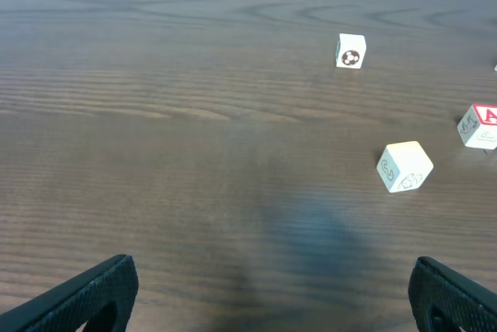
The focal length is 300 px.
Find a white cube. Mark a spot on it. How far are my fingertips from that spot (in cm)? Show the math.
Where the fingertips would meet: at (267, 272), depth ~ 9.5 cm
White cube: at (404, 165), depth ~ 23.9 cm
Forward = object depth - fingertip depth = 23.9 - 9.5 = 14.4 cm
Right of the fingertips ~ 10.8 cm
Down from the fingertips ~ -3.4 cm
Distance = sqrt(forward**2 + right**2 + down**2) = sqrt(14.4**2 + 10.8**2 + (-3.4)**2) = 18.3 cm
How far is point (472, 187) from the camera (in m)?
0.26
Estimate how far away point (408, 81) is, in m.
0.36
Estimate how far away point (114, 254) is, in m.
0.22
